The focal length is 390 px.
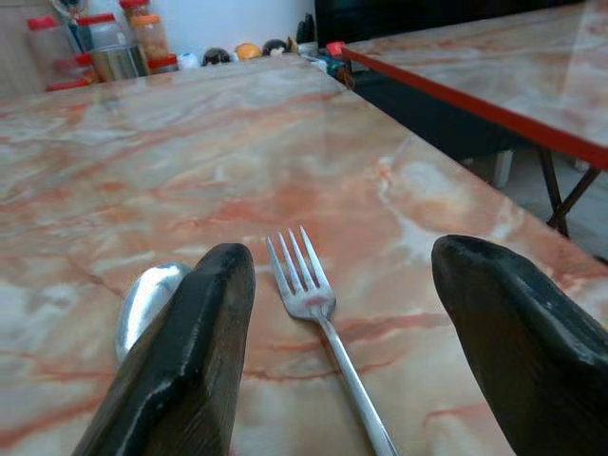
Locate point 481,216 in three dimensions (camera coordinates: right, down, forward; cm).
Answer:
(10.7, -0.4, 22.5)

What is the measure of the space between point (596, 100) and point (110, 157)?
49.2cm

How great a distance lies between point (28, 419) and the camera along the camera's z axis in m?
0.147

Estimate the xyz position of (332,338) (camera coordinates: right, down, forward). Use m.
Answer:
(0.012, 0.049, 0.157)

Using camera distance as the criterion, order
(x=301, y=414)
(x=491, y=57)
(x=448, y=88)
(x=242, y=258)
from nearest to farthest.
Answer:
(x=242, y=258) → (x=301, y=414) → (x=448, y=88) → (x=491, y=57)

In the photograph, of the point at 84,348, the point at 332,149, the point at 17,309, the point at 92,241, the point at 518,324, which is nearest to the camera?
the point at 518,324

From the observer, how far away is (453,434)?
12.3 centimetres

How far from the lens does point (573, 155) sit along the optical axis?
310mm

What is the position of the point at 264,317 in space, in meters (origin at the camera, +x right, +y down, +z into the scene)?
(-0.018, 0.045, 0.177)

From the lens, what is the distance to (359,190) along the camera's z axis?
0.269 meters

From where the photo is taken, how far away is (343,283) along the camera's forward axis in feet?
0.622

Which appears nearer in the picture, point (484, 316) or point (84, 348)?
point (484, 316)

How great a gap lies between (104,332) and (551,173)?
962 millimetres

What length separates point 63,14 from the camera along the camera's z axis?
4.153 ft

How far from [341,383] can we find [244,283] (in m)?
0.075

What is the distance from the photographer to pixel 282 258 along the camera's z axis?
210mm

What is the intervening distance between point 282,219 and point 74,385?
141 mm

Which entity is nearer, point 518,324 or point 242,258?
point 518,324

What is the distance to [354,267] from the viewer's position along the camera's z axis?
0.653ft

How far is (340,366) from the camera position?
14.7 centimetres

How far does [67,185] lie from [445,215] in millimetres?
321

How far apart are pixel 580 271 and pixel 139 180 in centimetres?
32.4

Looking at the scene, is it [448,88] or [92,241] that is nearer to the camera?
[92,241]
